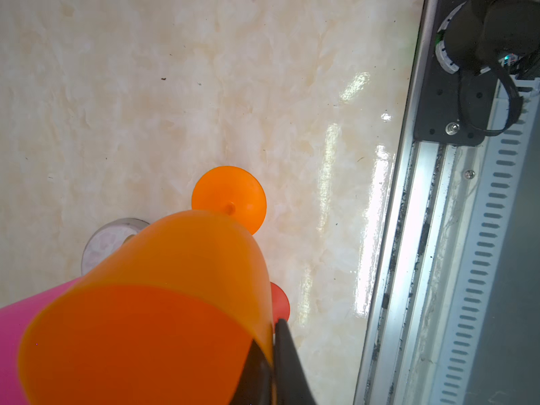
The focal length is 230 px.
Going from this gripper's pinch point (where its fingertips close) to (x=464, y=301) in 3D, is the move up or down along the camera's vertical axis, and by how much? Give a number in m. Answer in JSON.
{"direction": "down", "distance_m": 0.062}

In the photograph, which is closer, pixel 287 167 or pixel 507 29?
pixel 507 29

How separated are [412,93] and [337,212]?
15.5 cm

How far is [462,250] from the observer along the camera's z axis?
0.27 meters

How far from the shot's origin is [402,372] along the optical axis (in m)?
0.30

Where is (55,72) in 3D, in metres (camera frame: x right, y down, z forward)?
(-0.311, -0.177, 0.328)

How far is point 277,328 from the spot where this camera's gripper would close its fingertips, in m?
0.01

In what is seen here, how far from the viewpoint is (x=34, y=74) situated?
334 mm

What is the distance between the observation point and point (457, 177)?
0.26m

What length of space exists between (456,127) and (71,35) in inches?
20.10

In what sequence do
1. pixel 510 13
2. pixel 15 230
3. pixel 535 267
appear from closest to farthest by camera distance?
pixel 510 13, pixel 535 267, pixel 15 230

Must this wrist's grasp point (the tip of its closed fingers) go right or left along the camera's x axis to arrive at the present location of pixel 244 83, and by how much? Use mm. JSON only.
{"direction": "left", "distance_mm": 33}

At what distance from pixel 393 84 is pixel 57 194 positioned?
49.4 cm

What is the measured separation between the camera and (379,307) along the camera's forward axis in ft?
0.97

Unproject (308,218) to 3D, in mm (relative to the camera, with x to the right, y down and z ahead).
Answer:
(50, 20, 297)

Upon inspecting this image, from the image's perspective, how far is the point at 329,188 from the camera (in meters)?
0.29

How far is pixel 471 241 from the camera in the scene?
270 millimetres

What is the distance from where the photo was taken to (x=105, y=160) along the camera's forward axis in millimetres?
331

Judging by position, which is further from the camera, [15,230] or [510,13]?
[15,230]

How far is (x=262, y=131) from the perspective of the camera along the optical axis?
0.964 feet

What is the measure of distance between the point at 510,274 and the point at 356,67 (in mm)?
292

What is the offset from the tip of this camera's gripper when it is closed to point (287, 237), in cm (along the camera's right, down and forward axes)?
(2.4, -0.8, 21.0)

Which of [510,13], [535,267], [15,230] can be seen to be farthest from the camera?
[15,230]

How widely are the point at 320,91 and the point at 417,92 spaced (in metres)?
0.11

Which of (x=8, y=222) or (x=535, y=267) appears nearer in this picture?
(x=535, y=267)

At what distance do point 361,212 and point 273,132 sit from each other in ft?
0.48

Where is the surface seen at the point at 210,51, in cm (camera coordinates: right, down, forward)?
(-7.7, -18.2, 29.3)
